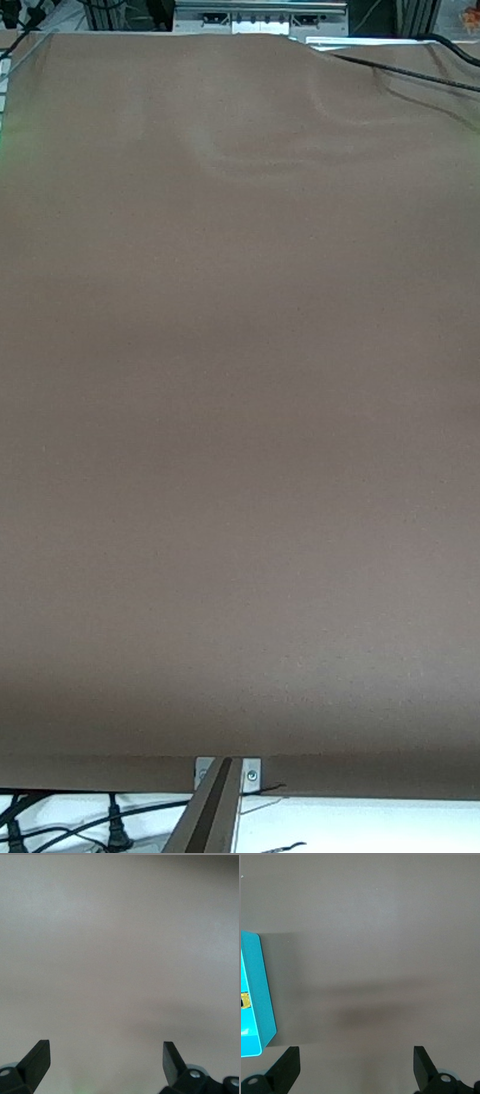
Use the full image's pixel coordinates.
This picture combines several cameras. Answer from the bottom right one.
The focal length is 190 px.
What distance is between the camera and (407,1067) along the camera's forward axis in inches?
23.65

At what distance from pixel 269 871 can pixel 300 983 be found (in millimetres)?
306

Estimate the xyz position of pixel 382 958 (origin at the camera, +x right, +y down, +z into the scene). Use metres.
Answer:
(0.063, -0.045, 0.543)

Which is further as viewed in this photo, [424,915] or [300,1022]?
[300,1022]

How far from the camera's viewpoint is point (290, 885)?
0.52 m

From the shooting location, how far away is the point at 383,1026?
0.58m

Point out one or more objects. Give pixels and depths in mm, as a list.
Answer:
- bin (264,1005): 533 mm

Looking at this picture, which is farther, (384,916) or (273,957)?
(273,957)

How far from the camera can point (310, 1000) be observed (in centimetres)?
57.5

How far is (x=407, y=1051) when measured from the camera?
0.59 metres

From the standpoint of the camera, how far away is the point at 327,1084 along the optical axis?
24.56 inches

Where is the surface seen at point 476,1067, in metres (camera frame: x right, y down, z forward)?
(0.369, 0.297, 0.590)

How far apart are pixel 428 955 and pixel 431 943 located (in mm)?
34

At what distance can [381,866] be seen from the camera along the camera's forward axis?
0.50m

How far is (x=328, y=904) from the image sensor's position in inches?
20.62

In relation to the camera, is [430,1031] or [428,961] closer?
[428,961]

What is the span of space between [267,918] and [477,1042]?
28.28 inches

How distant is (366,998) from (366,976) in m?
0.07
